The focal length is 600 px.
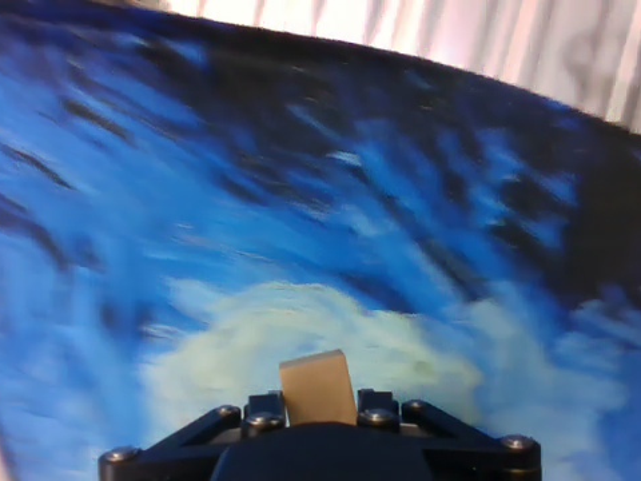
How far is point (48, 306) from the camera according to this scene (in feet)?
1.400

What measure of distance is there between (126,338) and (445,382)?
226mm

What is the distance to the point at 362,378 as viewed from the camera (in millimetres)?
425

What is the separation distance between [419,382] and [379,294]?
0.222 feet

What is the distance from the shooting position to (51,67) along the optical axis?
42.9cm

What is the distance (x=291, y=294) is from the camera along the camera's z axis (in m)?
0.426

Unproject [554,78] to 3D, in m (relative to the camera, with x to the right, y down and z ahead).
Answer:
(0.168, -0.116, 0.429)

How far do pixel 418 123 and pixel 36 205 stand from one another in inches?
10.83

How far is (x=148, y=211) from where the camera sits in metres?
0.428

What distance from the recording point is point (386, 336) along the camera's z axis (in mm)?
425

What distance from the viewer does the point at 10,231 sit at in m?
0.428

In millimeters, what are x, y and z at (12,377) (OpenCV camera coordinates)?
(-214, 95, 426)

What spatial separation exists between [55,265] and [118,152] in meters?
0.090

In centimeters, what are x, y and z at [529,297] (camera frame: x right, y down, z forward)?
(14.8, 4.0, 42.5)

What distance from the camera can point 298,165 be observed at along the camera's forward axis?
0.428 meters

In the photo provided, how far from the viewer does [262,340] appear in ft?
1.395

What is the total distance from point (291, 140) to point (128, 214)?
0.413 ft

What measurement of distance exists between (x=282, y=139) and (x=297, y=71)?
0.050m
